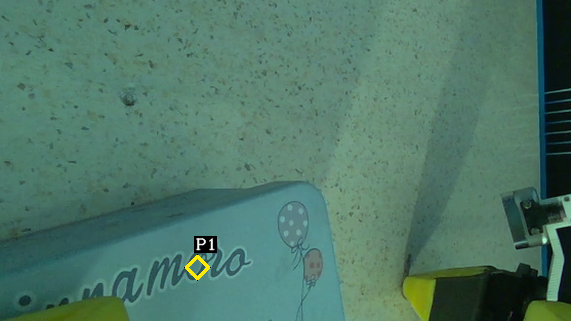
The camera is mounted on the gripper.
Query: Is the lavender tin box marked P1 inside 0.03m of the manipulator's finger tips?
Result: No
